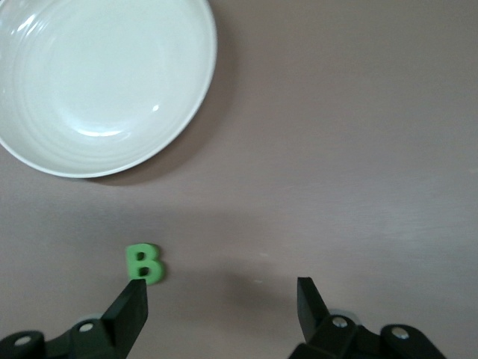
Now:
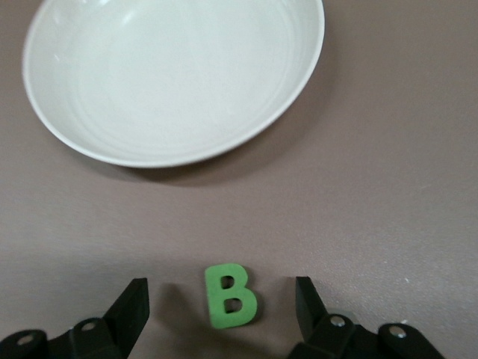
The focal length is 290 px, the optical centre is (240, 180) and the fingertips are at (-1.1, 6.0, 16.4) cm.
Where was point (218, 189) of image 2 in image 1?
[141, 188]
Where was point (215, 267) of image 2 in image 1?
[132, 246]
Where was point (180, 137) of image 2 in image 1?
[110, 147]
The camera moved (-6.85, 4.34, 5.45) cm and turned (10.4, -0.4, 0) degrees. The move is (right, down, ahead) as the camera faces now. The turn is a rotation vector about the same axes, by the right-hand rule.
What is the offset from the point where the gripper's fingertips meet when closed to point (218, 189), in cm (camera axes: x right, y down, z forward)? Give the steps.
Same point in image 1: (141, 188)
Lens distortion: small
Without the rotation = (141, 188) rotated by (-10.4, 0.4, 0) degrees = (141, 241)
Parallax in x = 141 - 218 = -77 px
Pixels from centre = 141 - 240 = -99 px
Depth = (focal length * move right - pixels from centre * move ahead) / parallax = (290 * (-6.85) - (-99) * 5.45) / (-77) = (-1986.5 - (-539.55)) / (-77) = -1446.95 / (-77) = 18.8 cm
Right of the camera = (x - centre x) * depth / focal length = (218 - 240) * 18.8 / 290 = -1.4 cm
Down from the camera = (y - centre y) * depth / focal length = (189 - 180) * 18.8 / 290 = 0.6 cm
From the fingertips = (right, down, depth) - fingertips = (-1.4, 0.6, 18.8) - (-1.1, 6.0, 16.4) = (-0.3, -5.4, 2.4) cm
Is that point where the fingertips would close? no
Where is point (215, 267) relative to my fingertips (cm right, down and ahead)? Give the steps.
Same point in image 1: (132, 246)
Lens distortion: small
Without the rotation = (132, 246) rotated by (-10.4, 0.4, 0) degrees = (128, 304)
Parallax in x = 128 - 215 = -87 px
Pixels from centre = 128 - 240 = -112 px
Depth = (focal length * move right - pixels from centre * move ahead) / parallax = (290 * (-6.85) - (-112) * 5.45) / (-87) = (-1986.5 - (-610.4)) / (-87) = -1376.1 / (-87) = 15.8 cm
Right of the camera = (x - centre x) * depth / focal length = (215 - 240) * 15.8 / 290 = -1.4 cm
Down from the camera = (y - centre y) * depth / focal length = (267 - 180) * 15.8 / 290 = 4.7 cm
From the fingertips = (right, down, depth) - fingertips = (-1.4, 4.7, 15.8) - (-1.1, 6.0, 16.4) = (-0.3, -1.3, -0.6) cm
Is that point where the fingertips would close? maybe
